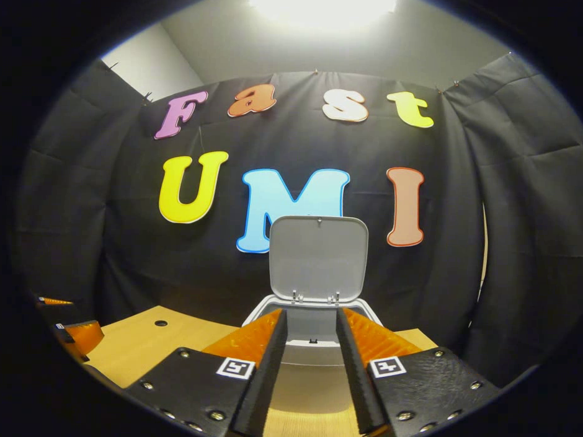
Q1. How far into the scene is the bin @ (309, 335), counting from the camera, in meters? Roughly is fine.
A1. 0.38 m

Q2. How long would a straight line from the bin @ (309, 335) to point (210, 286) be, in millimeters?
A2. 414 mm

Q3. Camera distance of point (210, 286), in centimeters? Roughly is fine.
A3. 62 cm

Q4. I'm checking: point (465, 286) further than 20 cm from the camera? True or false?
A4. true

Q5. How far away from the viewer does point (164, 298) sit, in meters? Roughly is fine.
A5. 0.64 m

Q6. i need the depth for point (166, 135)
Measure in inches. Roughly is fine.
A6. 28 in

